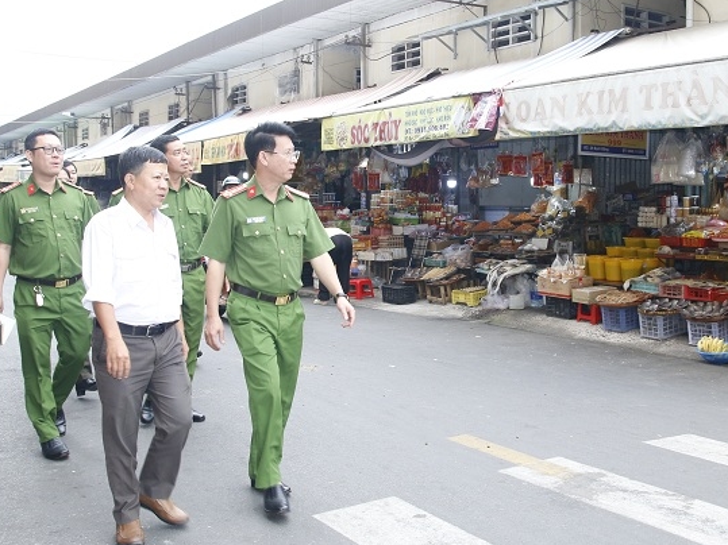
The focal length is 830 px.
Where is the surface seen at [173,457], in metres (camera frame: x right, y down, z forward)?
(-0.94, 0.92, 4.19)

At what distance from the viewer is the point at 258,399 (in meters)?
4.42

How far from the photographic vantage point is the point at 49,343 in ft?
18.4

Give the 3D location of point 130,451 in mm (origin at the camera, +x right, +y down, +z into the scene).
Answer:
(-1103, 845, 4025)

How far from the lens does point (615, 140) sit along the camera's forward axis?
1136cm

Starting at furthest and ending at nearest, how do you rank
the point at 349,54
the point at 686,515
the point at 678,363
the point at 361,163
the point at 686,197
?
1. the point at 349,54
2. the point at 361,163
3. the point at 686,197
4. the point at 678,363
5. the point at 686,515

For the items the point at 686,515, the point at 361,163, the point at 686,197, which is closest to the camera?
the point at 686,515

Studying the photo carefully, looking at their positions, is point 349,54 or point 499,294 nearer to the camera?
point 499,294

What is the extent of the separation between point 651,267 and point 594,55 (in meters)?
2.80

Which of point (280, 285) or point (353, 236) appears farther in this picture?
point (353, 236)

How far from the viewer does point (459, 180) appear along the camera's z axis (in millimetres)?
15655

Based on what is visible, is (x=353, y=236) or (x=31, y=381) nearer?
(x=31, y=381)

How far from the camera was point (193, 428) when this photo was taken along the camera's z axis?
20.1 feet

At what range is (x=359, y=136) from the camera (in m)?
12.3

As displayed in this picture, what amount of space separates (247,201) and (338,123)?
833cm

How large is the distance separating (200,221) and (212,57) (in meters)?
15.8

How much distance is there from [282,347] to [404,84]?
10.3 meters

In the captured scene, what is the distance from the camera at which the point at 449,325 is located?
11.2m

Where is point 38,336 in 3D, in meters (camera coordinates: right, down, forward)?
(-2.12, 0.41, 5.54)

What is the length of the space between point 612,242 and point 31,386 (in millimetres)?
8797

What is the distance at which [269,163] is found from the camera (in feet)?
15.0

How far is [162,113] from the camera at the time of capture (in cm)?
2733

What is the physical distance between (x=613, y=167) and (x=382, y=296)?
4.39 metres
